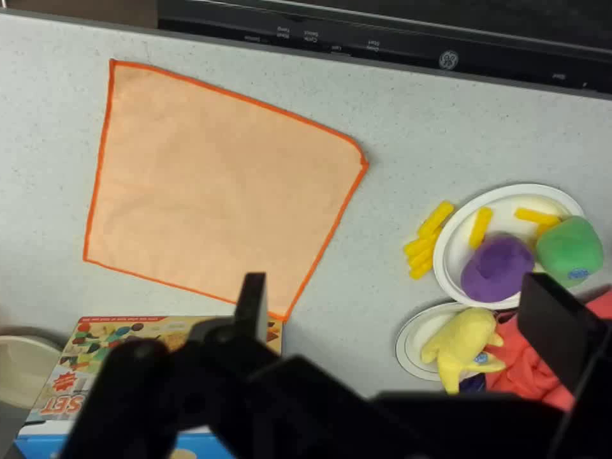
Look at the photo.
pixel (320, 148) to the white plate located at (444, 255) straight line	19.9 cm
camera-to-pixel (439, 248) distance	55.9 cm
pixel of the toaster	Can't see any toaster
